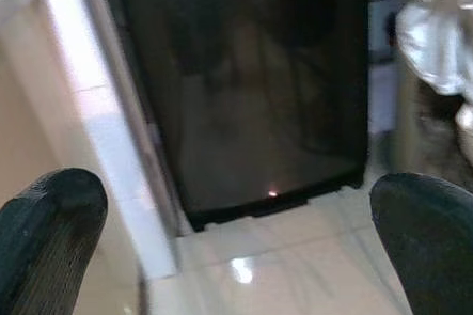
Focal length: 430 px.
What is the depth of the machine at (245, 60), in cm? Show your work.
True span ~ 58.4 cm
Endpoints: (128, 60), (367, 60)
Apparent span = 367 - 128 = 239 px
Distance from the camera = focal length * true span / apparent span = 430 * 58.4 / 239 = 105.1 cm
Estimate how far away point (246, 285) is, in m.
0.996
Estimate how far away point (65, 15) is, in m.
0.761
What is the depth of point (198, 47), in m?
0.989
